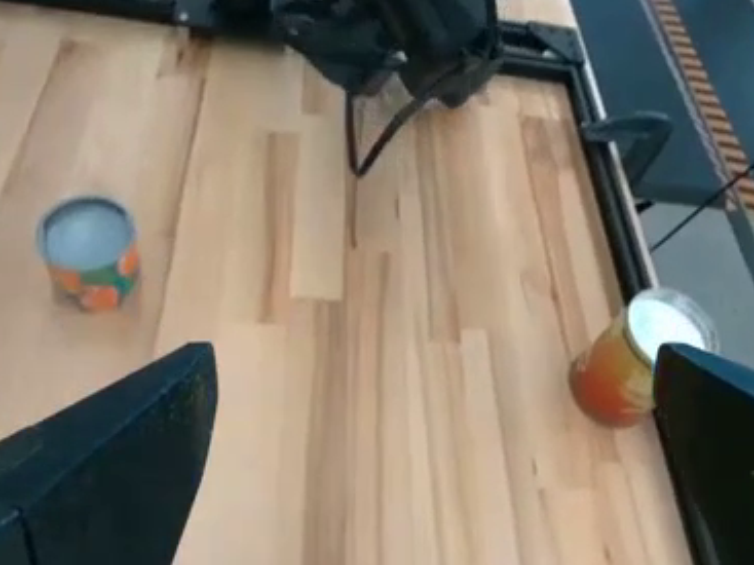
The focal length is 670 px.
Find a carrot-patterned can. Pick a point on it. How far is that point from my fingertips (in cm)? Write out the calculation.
Where the fingertips would meet: pixel (446, 365), depth ≈ 10.9 cm
Carrot-patterned can: pixel (664, 319), depth ≈ 47.3 cm
Forward = object depth − fingertip depth = 47.3 − 10.9 = 36.4 cm
Right of the fingertips ≈ 19.0 cm
Down from the fingertips ≈ 3.0 cm
Distance = √(forward² + right² + down²) = √(36.4² + 19.0² + 3.0²) = 41.2 cm
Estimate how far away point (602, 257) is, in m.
0.622
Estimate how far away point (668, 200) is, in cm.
191.9
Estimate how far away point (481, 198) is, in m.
0.633
